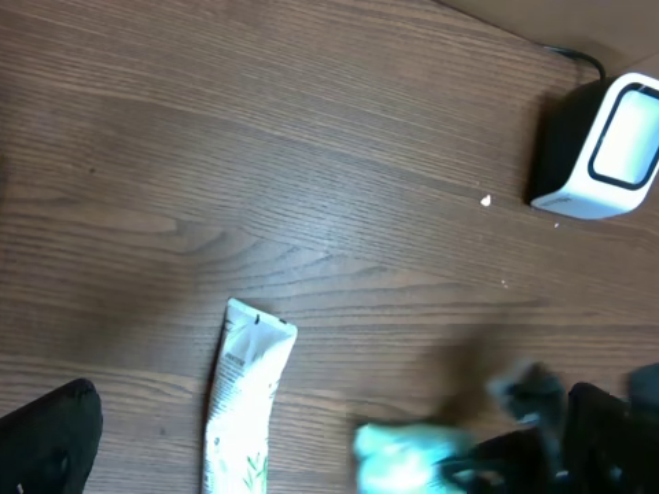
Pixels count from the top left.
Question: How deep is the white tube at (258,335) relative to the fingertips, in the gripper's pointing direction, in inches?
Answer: Around 8.0 inches.

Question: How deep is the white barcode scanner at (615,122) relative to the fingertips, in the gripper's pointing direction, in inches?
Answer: Around 12.6 inches.

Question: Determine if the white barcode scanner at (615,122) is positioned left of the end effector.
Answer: No.

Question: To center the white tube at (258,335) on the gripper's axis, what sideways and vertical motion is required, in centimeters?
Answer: Left 5.1 centimeters, down 13.4 centimeters.

